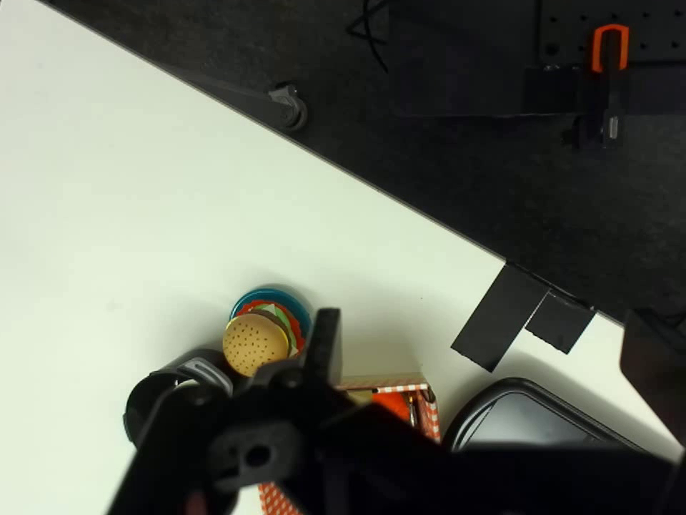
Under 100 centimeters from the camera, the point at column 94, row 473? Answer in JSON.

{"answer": true}

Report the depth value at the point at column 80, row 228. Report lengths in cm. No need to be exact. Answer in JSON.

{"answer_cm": 64}

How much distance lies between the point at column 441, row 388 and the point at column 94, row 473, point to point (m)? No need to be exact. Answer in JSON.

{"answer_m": 0.47}

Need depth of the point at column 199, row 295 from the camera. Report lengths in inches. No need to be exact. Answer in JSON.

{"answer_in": 24}

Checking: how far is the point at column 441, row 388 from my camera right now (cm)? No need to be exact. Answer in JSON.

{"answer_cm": 56}

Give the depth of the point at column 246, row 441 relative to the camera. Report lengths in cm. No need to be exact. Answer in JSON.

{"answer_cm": 11}

